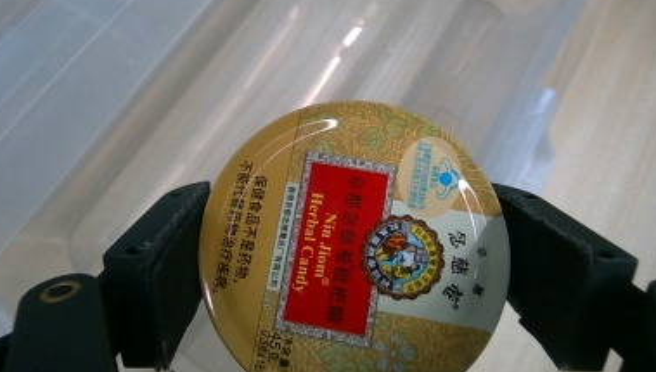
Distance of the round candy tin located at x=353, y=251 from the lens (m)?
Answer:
0.080 m or so.
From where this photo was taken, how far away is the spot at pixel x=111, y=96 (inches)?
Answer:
9.9 in or so.
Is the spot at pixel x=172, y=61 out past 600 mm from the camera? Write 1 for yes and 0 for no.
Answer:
0
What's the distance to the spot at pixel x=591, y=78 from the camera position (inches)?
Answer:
Roughly 10.2 in from the viewpoint.
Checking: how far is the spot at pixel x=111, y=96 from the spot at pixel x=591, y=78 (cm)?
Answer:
approx 32.8 cm
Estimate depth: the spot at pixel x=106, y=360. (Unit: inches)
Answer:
1.9 in or so.
